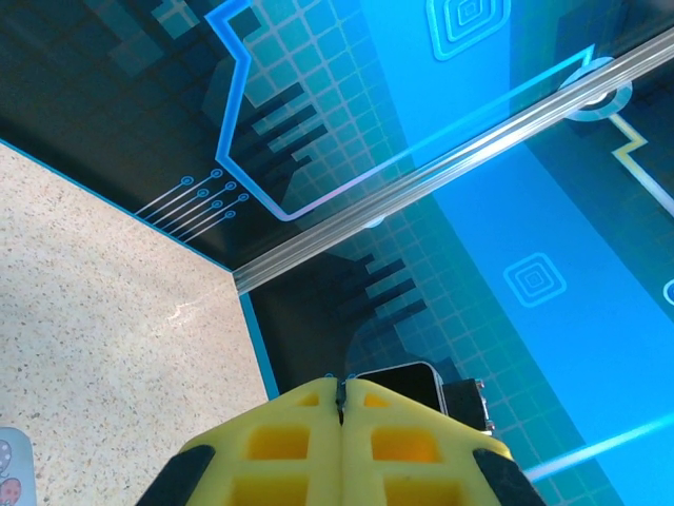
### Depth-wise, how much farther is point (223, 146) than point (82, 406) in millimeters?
Roughly 211 millimetres.

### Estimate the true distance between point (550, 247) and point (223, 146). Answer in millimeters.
It comes to 536 millimetres.

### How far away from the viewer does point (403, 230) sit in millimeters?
Around 775 millimetres.

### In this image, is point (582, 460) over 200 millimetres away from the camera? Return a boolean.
true

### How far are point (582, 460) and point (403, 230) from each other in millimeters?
Looks like 446 millimetres.

